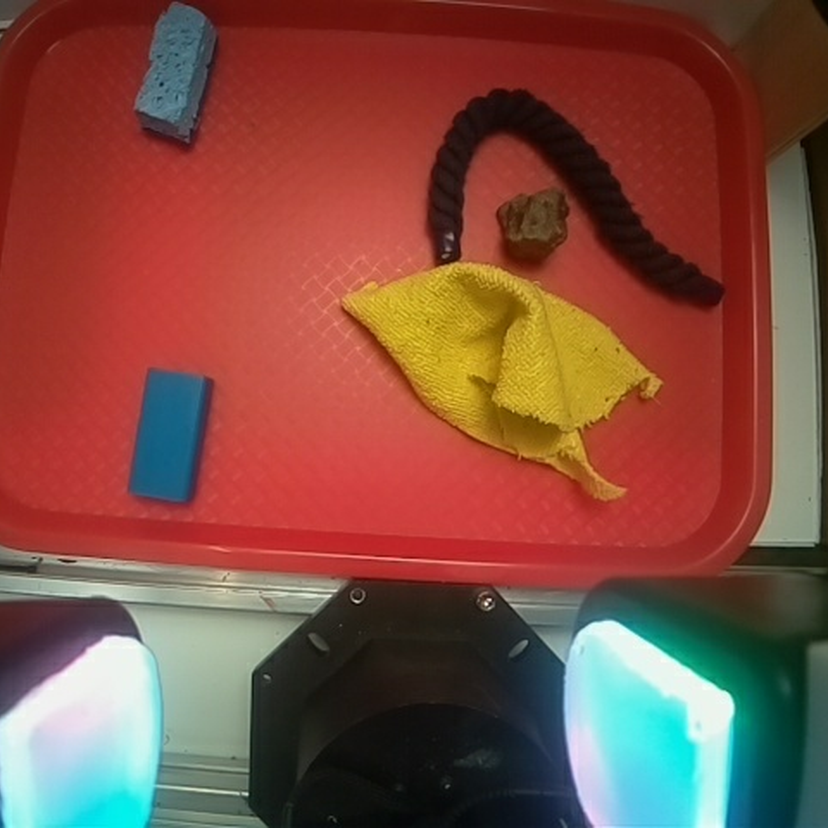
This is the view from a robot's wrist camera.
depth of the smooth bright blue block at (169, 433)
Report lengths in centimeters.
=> 27.0 centimeters
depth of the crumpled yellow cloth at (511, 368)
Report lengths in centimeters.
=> 25.6 centimeters
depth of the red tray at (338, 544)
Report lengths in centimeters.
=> 27.2 centimeters
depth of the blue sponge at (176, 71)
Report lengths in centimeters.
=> 27.5 centimeters
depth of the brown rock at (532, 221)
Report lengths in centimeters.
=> 26.6 centimeters
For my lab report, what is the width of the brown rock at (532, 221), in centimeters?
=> 3.1 centimeters
